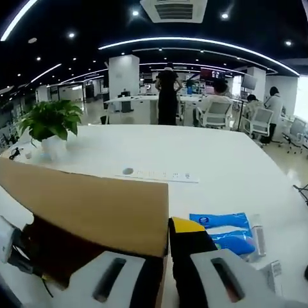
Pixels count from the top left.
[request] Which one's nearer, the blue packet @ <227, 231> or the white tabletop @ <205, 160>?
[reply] the blue packet
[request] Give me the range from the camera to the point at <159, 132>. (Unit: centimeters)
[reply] 84.7 centimeters
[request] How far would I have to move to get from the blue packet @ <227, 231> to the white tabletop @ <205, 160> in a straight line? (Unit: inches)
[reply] 14.6 inches
